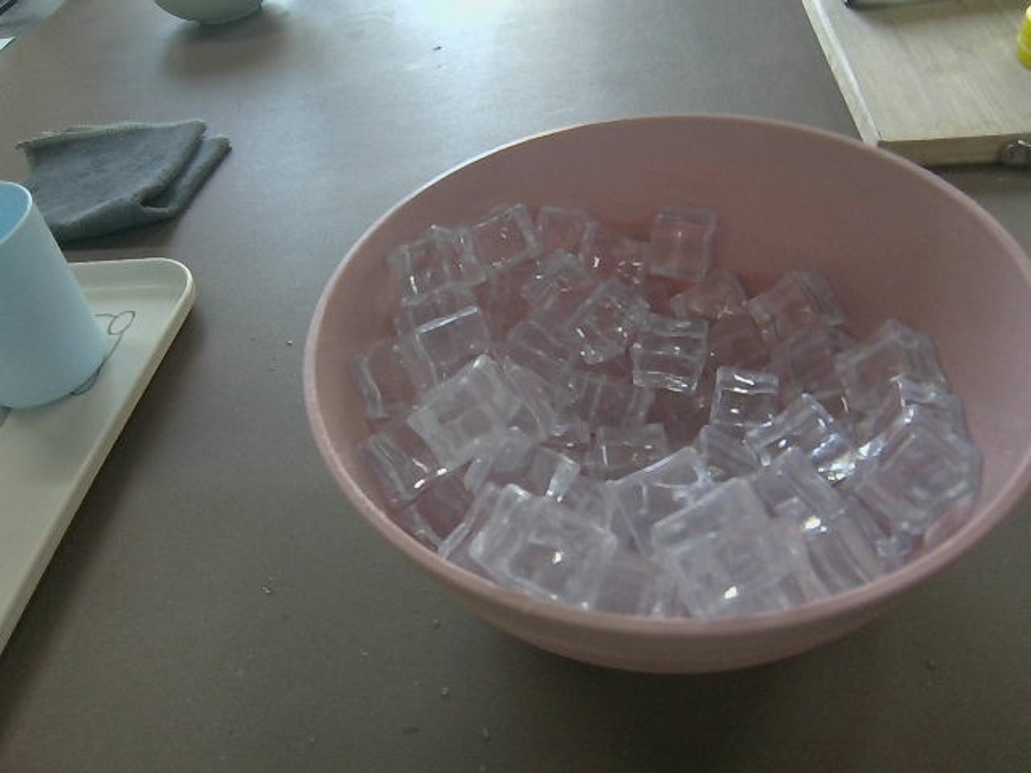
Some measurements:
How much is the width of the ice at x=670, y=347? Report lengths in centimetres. 2.6 cm
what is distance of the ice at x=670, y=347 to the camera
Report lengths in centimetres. 26.5 cm
